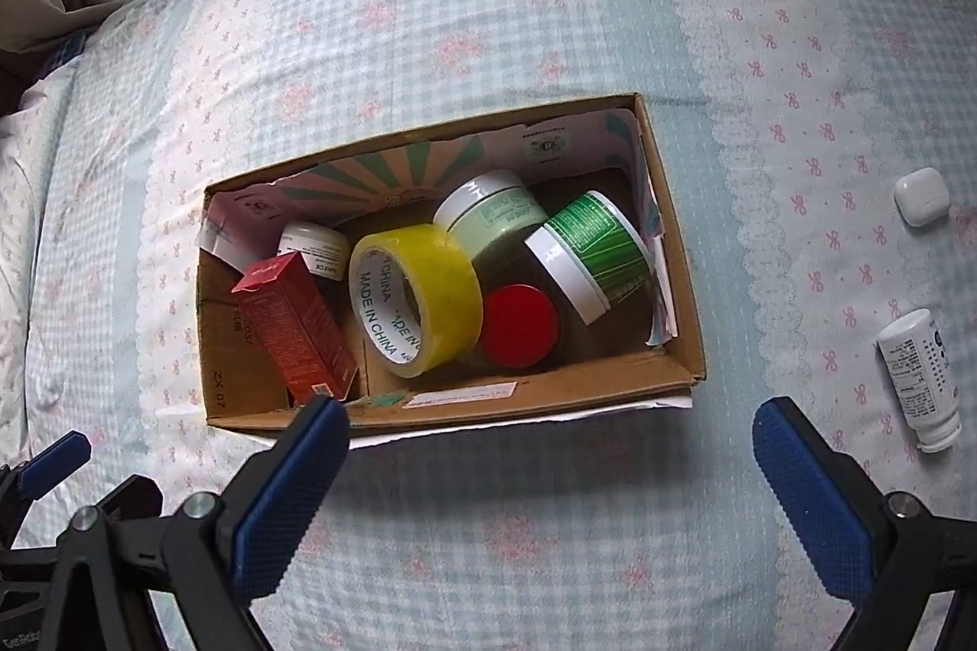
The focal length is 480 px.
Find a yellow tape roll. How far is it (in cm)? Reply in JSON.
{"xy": [423, 336], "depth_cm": 27.2}
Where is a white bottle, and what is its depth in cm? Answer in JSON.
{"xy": [912, 346], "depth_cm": 26.4}
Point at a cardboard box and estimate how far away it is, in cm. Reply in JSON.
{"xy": [544, 142], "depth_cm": 29.7}
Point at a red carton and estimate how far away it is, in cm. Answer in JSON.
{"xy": [284, 308], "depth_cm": 27.3}
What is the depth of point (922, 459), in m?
0.27
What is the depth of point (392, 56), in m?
0.40
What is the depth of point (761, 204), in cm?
33.8
